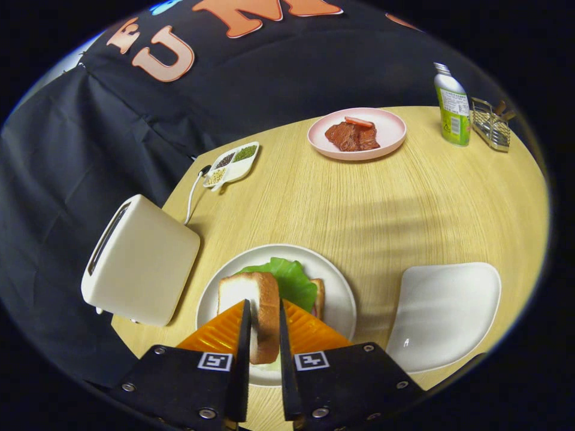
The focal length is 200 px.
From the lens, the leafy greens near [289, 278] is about 7.9 inches away.
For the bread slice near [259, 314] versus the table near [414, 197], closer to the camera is the bread slice.
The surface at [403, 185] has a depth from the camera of 9.6 inches.
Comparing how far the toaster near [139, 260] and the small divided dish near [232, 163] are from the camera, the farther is the small divided dish.
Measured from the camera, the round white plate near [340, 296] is 7.0 inches away.
